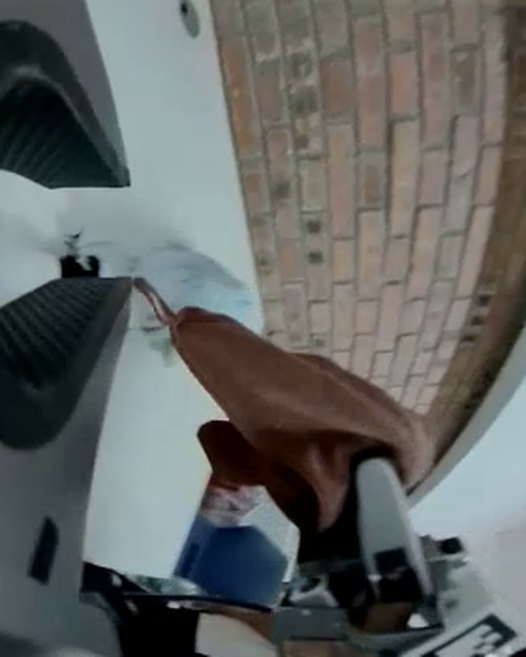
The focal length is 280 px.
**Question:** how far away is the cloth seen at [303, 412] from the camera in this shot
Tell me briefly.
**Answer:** Depth: 6.9 inches.

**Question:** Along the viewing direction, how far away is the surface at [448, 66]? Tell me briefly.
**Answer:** Looks like 11.6 inches.

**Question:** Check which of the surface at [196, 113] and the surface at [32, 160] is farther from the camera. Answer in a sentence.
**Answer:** The surface at [196, 113] is more distant.

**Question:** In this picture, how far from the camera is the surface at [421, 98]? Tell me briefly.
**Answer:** Approximately 13.7 inches.

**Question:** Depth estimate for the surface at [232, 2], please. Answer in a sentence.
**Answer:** That's 11.2 inches.

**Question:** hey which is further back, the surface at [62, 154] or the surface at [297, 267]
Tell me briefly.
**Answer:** Probably the surface at [297, 267].

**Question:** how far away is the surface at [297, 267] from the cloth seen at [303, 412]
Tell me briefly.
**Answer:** 21.1 inches

